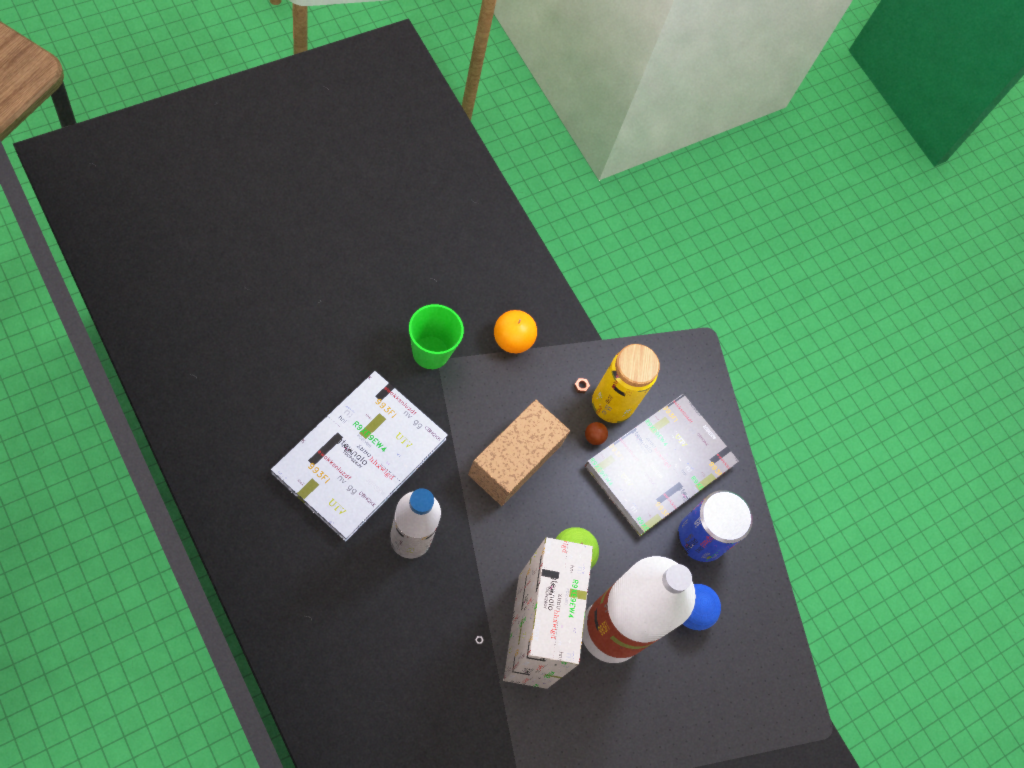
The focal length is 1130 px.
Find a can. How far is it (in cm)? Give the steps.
Pixel: (715, 526)
Edge pixels: (697, 506), (732, 546)
Size in pixels = √((732 − 697)² + (546 − 506)²) = 53 px
Physical size ≈ 7.0 cm
Distance from the camera = focal length × physical size / size in pixels = 1130 × 7.0 / 53 = 149.2 cm
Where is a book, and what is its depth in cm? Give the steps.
Pixel: (661, 464)
Edge pixels: (634, 428), (688, 499)
Size in pixels = √((688 − 634)² + (499 − 428)²) = 89 px
Physical size ≈ 12.8 cm
Distance from the camera = focal length × physical size / size in pixels = 1130 × 12.8 / 89 = 162.5 cm
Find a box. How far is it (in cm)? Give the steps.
Pixel: (518, 452)
Edge pixels: (483, 488), (554, 416)
Size in pixels = √((554 − 483)² + (488 − 416)²) = 101 px
Physical size ≈ 14.1 cm
Distance from the camera = focal length × physical size / size in pixels = 1130 × 14.1 / 101 = 157.8 cm
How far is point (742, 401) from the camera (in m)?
2.455
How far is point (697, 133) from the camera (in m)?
2.662
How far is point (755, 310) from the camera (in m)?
2.552
